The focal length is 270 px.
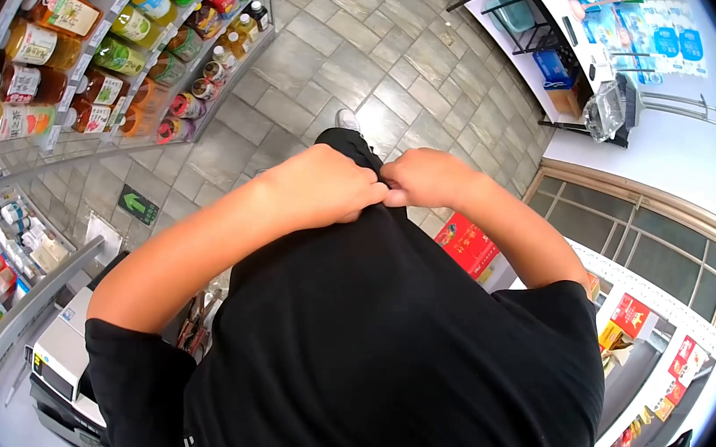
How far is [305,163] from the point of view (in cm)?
25.6

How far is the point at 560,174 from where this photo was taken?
166.3 cm

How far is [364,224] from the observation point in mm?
308

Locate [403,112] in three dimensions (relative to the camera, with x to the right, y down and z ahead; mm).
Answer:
(263, -635, 1444)

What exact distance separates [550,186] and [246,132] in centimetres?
214.5

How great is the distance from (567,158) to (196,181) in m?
2.618

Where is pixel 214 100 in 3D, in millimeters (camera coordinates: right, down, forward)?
(-663, -569, 1033)

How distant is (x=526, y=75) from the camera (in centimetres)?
140.3

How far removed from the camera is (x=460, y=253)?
148.3 centimetres

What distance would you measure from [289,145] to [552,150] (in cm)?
203.0

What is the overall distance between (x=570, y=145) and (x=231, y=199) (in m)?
2.376

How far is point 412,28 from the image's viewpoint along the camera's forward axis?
1.293 m

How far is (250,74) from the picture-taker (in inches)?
45.21

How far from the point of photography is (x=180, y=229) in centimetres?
19.7

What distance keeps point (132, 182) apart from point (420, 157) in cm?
157.3

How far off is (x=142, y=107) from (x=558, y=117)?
2.525m

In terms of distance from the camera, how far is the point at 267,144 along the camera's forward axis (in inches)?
51.33

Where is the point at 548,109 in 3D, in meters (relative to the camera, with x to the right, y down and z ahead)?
(1.481, -0.863, 1.567)
